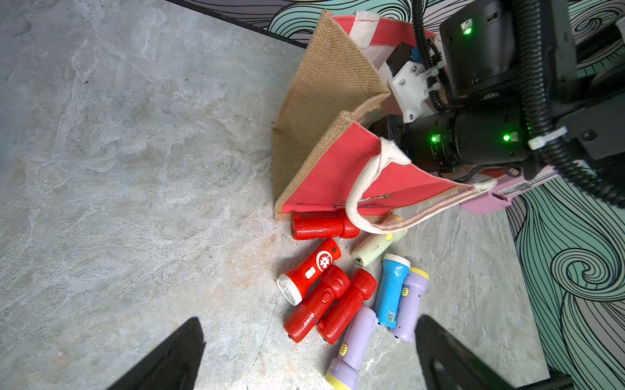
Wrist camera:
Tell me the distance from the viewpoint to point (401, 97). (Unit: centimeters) Estimated at 26.3 cm.
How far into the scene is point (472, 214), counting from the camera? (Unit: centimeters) It's 57.6 cm away.
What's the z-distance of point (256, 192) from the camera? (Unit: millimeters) Close to 387 mm.
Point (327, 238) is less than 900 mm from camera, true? Yes.
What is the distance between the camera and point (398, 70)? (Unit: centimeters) The depth is 26.4 cm.
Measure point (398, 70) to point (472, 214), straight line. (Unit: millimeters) 485 mm
